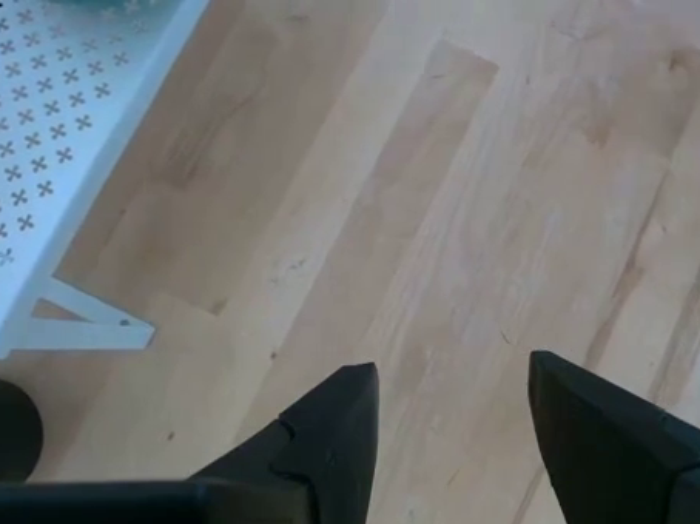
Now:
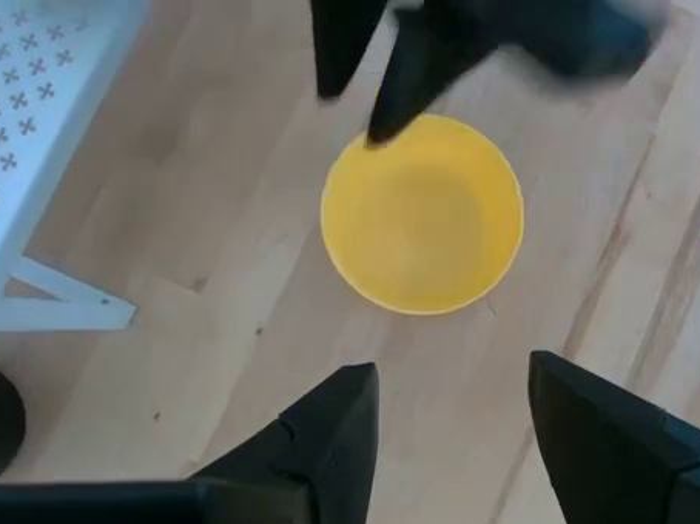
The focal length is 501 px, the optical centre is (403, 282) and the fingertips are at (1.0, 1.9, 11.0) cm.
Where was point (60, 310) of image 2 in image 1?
[83, 330]
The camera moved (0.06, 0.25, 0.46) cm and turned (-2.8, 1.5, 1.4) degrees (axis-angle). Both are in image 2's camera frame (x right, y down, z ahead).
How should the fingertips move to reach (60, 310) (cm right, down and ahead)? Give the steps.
Same point in image 1: (83, 330)
Lens distortion: small
With the camera's turn undone = (83, 330) rotated by (2.8, -1.5, -1.4) degrees = (67, 314)
Shift in x = 67 - 60 = 7 px, too small to triangulate
Depth: about 24.9 cm
Right of the camera: about -17.2 cm
Down from the camera: about 1.4 cm
Offset = (right, down, depth) - fingertips = (-17.2, 1.4, 24.9) - (1.0, 1.9, 11.0) = (-18.2, -0.5, 13.9) cm
Between the fingers? no
